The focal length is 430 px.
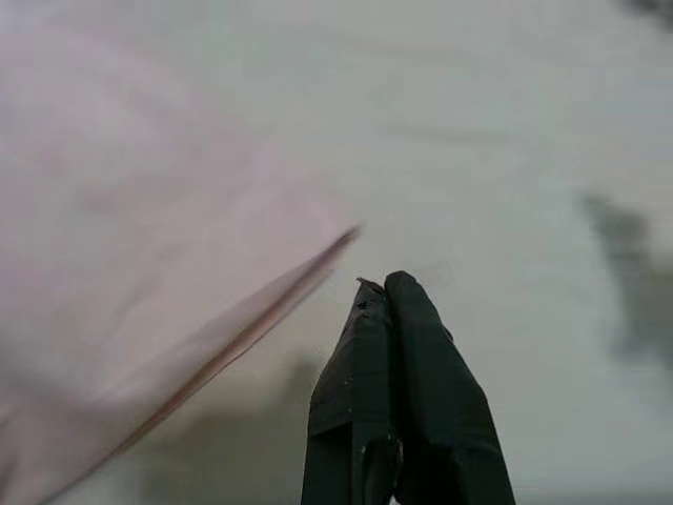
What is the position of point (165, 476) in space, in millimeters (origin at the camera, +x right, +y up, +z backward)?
(-81, -102, -194)

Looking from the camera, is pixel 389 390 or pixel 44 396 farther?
pixel 44 396

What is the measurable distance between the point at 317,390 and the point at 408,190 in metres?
0.23

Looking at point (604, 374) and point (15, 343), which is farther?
point (604, 374)

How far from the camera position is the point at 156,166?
0.532 feet

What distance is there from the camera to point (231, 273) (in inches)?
6.66

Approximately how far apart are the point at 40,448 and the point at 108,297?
0.06 m

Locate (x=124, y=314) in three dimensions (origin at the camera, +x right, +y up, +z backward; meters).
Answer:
(-0.077, -0.022, -0.151)

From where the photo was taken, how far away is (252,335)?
226mm

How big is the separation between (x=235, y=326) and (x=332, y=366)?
10.0 centimetres

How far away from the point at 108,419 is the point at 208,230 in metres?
0.08

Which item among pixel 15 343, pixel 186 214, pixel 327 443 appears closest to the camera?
pixel 327 443

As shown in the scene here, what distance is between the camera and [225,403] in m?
0.21

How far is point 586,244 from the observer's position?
11.03 inches

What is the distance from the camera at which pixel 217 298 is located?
0.17m

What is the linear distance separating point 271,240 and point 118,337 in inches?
2.64

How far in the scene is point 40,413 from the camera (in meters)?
0.14

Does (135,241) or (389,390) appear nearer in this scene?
(389,390)

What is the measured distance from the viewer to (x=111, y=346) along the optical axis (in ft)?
0.49

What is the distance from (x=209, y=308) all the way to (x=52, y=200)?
6.4cm

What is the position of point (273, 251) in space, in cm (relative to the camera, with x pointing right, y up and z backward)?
(-2.8, 0.0, -17.7)

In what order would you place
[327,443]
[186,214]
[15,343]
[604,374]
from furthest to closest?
[604,374] → [186,214] → [15,343] → [327,443]

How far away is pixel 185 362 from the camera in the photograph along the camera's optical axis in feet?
0.53
